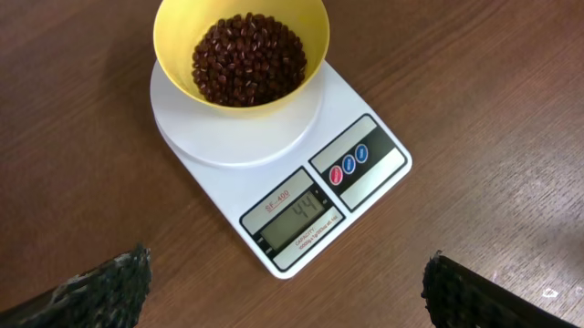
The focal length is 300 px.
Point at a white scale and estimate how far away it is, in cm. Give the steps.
Location: (293, 169)
Endpoints: (203, 188), (337, 73)
Span in the image = √((337 − 203)² + (188 − 73)²) = 177 px
True span ≈ 15.1 cm
Depth = focal length × true span / span in the image = 300 × 15.1 / 177 = 25.6 cm
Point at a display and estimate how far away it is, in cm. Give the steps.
Location: (297, 217)
Endpoints: (268, 242), (317, 199)
Span in the image = √((317 − 268)² + (242 − 199)²) = 65 px
True span ≈ 5.1 cm
Depth = focal length × true span / span in the image = 300 × 5.1 / 65 = 23.5 cm
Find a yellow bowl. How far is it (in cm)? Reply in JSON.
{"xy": [185, 16], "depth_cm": 21.9}
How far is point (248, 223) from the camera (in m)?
0.23
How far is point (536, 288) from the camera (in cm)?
24.6
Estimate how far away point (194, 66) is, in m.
0.24
